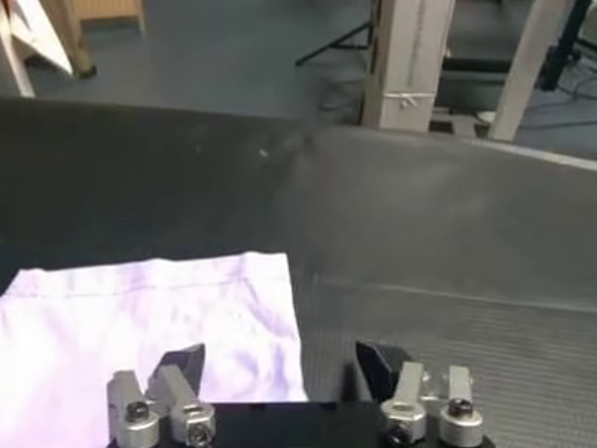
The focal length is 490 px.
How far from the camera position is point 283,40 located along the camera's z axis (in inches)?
95.59

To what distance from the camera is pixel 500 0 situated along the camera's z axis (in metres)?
2.752

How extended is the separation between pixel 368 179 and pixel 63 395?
22.1 cm

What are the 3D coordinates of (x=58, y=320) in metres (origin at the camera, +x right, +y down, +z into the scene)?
(-0.123, 0.050, 0.241)

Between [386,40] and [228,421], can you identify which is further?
[386,40]

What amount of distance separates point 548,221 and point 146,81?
2077 mm

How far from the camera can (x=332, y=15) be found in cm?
266.1

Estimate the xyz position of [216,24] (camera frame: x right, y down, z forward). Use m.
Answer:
(-0.432, -1.039, 2.566)

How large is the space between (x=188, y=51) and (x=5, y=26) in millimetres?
1434

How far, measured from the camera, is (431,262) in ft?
0.915

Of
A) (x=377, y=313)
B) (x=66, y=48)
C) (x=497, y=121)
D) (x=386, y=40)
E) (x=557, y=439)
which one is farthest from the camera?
(x=66, y=48)

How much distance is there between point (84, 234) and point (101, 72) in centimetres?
214.7

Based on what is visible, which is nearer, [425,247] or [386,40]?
[425,247]

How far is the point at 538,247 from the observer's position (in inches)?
11.41

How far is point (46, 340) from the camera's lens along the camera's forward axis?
232mm

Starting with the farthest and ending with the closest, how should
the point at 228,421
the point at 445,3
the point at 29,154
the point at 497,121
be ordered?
1. the point at 497,121
2. the point at 445,3
3. the point at 29,154
4. the point at 228,421

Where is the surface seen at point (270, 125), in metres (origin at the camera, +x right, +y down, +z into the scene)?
(-0.022, -0.075, 0.377)

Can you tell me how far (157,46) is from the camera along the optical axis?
2.365 m

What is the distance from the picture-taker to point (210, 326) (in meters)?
0.241

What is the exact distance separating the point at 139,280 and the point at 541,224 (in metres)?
0.237

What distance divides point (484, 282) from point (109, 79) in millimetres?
2174

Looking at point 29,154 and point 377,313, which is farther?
point 29,154

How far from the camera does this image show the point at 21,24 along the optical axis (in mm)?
987
